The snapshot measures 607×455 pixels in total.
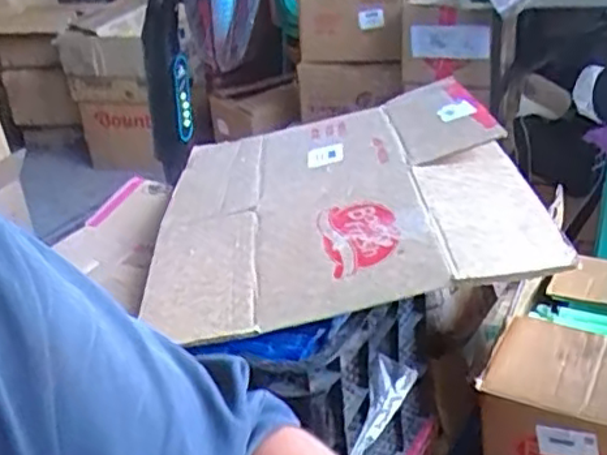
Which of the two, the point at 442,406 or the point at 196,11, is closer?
the point at 442,406

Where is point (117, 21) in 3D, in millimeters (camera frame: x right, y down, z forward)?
(-644, -716, 2610)

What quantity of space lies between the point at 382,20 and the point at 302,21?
0.354 m

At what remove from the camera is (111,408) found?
0.255 m

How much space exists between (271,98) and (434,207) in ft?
5.467

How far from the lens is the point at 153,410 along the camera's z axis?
10.73 inches

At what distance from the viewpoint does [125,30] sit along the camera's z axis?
2.591 meters

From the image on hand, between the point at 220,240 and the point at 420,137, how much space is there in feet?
1.103

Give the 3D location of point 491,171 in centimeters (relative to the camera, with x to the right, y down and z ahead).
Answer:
(23.2, -6.9, 90.1)

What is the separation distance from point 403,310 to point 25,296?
2.238ft

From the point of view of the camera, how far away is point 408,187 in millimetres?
886

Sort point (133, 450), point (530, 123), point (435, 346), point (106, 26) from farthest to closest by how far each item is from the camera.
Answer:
1. point (106, 26)
2. point (530, 123)
3. point (435, 346)
4. point (133, 450)

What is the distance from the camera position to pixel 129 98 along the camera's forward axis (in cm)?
257.4

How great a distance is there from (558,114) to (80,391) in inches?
73.55

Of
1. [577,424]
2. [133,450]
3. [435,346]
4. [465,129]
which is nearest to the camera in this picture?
[133,450]

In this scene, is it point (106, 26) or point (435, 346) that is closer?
point (435, 346)

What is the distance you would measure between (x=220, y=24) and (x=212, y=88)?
1.494m

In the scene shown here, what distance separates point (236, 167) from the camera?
111.7 cm

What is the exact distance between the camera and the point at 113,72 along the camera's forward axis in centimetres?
258.6

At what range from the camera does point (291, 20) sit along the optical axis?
9.135 ft

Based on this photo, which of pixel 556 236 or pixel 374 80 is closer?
pixel 556 236

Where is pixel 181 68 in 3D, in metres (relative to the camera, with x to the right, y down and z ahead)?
(-0.220, -0.288, 1.355)

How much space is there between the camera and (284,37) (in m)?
2.752
